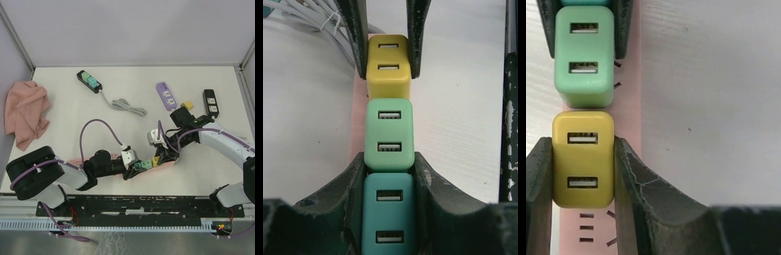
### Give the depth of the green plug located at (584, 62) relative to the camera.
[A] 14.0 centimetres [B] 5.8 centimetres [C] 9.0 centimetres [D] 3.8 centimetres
[A]

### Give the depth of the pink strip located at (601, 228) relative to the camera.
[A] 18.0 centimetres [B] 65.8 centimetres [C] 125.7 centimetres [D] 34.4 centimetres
[A]

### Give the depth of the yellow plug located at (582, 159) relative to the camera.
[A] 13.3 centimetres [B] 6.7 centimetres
[A]

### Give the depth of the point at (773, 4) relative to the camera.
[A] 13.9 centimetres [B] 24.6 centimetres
[B]

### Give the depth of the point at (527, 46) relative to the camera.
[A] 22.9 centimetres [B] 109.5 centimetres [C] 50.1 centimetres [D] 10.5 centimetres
[A]

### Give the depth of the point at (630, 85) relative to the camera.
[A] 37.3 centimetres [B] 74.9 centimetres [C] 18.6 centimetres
[C]

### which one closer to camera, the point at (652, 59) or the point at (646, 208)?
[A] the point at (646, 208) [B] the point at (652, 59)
[A]

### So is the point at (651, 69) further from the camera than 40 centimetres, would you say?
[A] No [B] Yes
[A]

